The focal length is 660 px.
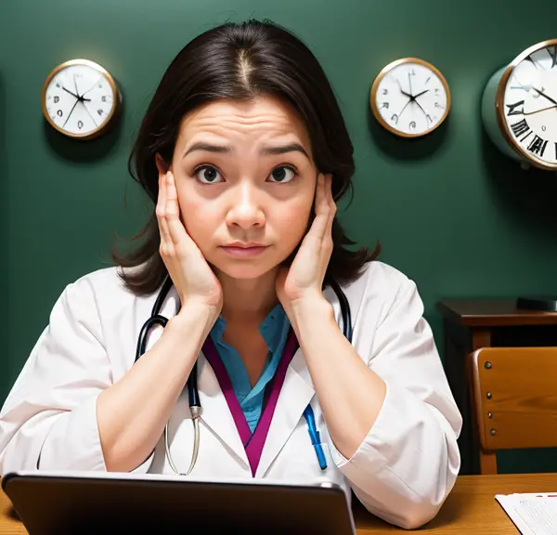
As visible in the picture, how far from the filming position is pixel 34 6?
2.50 meters

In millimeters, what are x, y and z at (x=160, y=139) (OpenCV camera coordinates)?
(-216, -233, 1215)

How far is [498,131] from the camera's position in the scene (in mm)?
2391

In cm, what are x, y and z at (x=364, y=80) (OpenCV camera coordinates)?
(32, -71, 251)

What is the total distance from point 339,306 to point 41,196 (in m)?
1.65

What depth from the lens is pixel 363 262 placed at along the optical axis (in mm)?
1394

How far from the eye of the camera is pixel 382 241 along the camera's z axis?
101 inches

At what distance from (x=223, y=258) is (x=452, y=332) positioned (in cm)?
154

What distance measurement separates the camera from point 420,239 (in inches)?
101

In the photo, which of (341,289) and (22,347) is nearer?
(341,289)

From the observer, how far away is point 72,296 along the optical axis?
1254 millimetres

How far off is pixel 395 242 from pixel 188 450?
5.34 ft

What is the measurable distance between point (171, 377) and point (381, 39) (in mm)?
1868

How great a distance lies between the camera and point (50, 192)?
8.30 ft

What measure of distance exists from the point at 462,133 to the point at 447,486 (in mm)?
1813

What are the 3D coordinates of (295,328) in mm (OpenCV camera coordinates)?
(30, 106, 1155)

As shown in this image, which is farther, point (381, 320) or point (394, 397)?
point (381, 320)

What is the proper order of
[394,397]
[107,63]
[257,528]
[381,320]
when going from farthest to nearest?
[107,63]
[381,320]
[394,397]
[257,528]

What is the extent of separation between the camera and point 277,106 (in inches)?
44.4

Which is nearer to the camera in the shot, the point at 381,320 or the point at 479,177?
the point at 381,320

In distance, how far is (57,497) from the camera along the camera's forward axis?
666mm

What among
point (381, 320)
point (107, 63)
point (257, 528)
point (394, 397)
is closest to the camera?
point (257, 528)

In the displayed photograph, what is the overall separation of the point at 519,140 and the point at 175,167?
61.9 inches
